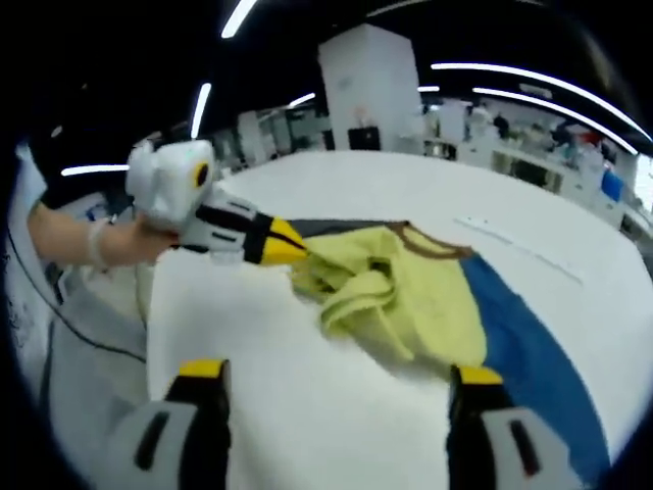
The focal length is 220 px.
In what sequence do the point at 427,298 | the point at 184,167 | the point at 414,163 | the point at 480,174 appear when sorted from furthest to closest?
1. the point at 414,163
2. the point at 480,174
3. the point at 427,298
4. the point at 184,167

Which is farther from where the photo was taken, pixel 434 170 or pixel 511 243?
pixel 434 170

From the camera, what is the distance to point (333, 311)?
7.94 inches

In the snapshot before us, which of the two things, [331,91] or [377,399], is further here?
[331,91]

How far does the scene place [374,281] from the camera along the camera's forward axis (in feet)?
0.67

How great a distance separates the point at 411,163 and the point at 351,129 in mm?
2009

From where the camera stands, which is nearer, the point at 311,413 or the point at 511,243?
the point at 311,413

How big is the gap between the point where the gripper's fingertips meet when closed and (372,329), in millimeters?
65

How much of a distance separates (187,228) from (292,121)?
5950 mm

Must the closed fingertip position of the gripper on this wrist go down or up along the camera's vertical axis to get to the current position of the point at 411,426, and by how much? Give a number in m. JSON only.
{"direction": "down", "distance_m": 0.071}

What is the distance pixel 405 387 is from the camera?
15.4 centimetres

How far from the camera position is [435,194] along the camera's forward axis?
48.8 cm

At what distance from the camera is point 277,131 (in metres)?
4.71

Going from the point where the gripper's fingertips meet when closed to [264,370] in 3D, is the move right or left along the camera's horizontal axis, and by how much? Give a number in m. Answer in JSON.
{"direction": "left", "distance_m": 0.082}

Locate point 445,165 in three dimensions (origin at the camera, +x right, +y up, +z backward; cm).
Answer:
(45.9, 41.6, -74.9)

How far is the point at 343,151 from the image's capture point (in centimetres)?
133.4

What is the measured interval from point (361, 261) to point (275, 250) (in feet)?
0.31

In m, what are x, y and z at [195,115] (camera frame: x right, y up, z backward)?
(-3.152, 3.331, -3.125)

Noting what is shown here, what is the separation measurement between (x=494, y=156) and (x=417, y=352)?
7.936 ft

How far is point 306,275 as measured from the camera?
0.897 ft

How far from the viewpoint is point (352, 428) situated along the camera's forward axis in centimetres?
13.3

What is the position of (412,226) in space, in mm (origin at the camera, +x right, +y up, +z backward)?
(136, 68, -360)

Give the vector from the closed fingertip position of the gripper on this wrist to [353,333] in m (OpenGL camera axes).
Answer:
(0.006, -0.014, -0.081)

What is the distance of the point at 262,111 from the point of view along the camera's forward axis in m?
4.23

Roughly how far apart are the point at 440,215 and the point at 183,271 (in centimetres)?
55.3

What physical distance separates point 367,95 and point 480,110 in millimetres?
2404

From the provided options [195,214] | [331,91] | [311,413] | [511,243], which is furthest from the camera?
[331,91]
